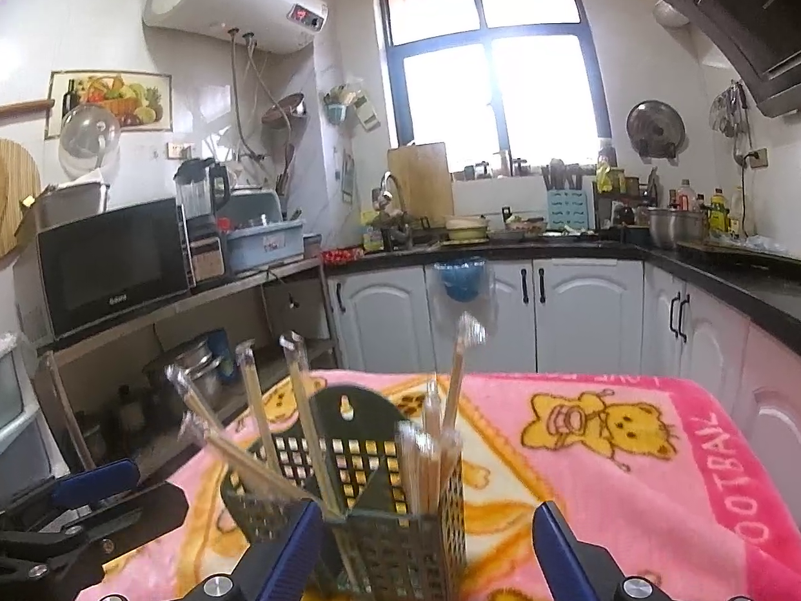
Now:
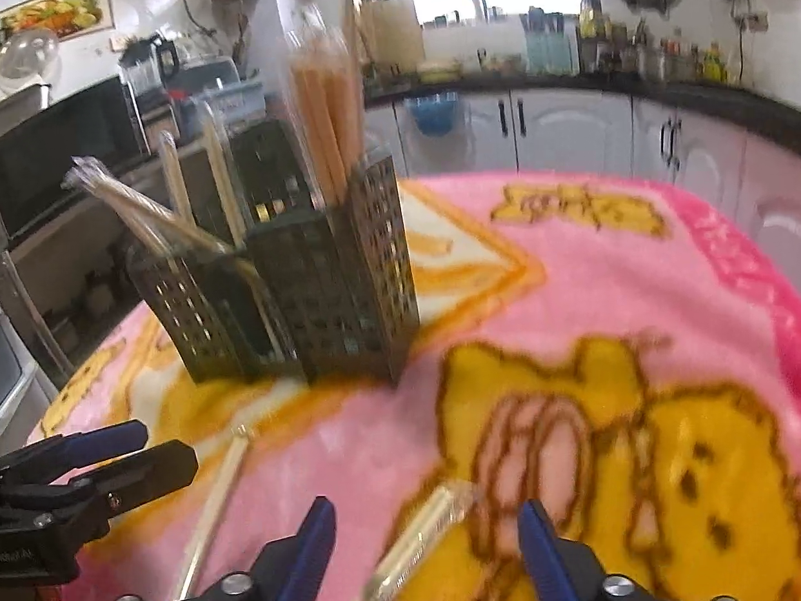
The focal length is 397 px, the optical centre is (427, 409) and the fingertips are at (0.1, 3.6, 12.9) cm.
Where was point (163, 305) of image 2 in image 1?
[251, 528]
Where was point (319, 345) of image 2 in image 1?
[392, 589]
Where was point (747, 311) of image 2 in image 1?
[726, 540]
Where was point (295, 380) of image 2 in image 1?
out of view
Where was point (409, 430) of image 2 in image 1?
out of view
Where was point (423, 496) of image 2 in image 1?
out of view
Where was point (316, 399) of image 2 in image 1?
out of view
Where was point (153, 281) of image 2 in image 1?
[247, 513]
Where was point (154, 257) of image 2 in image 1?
[250, 495]
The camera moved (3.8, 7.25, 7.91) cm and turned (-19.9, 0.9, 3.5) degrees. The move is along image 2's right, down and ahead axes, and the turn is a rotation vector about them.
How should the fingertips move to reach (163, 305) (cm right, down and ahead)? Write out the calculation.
Match in image 1: (251, 528)
Lens distortion: too large to triangulate
Estimated depth ~ 22.1 cm
Right of the camera ~ -18.1 cm
Down from the camera ~ -7.1 cm
Offset = (right, down, depth) - fingertips = (-18.1, -7.1, 22.1) - (0.1, 3.6, 12.9) = (-18.2, -10.7, 9.2) cm
Is that point where the fingertips would close? no
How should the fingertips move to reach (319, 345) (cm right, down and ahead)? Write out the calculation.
Match in image 1: (392, 589)
Lens distortion: too large to triangulate
Estimated depth ~ 22.6 cm
Right of the camera ~ -6.4 cm
Down from the camera ~ -3.7 cm
Offset = (right, down, depth) - fingertips = (-6.4, -3.7, 22.6) - (0.1, 3.6, 12.9) = (-6.5, -7.3, 9.7) cm
Is that point where the fingertips would close? no
